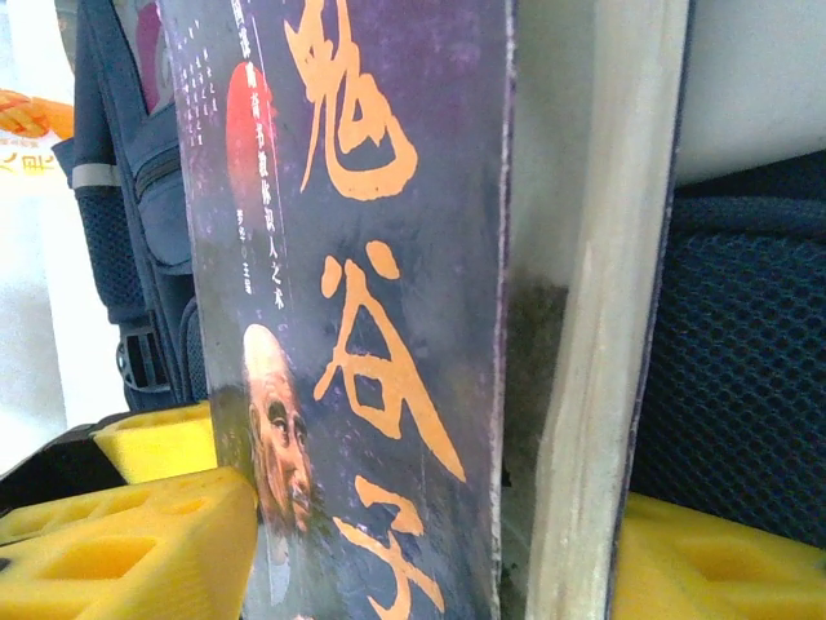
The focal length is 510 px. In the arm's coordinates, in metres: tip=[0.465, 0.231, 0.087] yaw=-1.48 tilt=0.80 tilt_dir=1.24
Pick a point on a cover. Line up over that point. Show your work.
Cover: pixel (345, 123)
Where the gripper would land: (416, 510)
Error right in the image ≈ 0.006 m (as if seen from straight overhead; perspective puts the point's pixel left of the landing spot)
Error up in the image ≈ 0.064 m
Image right, in the arm's axes = (cos(yaw), sin(yaw)) = (cos(-1.48), sin(-1.48)) = (0.091, -0.996)
Image up, in the arm's axes = (-sin(yaw), cos(yaw)) = (0.996, 0.091)
Move = error right × image right + error up × image up = 0.006 × (0.091, -0.996) + 0.064 × (0.996, 0.091) = (0.064, 0.000) m
New position = tip + move = (0.465, 0.231) + (0.064, 0.000) = (0.529, 0.231) m
Distance to move = √(0.064² + 0.000²) = 0.064 m
Lined up already (within 0.02 m)? 0.064 ≥ 0.02, so no
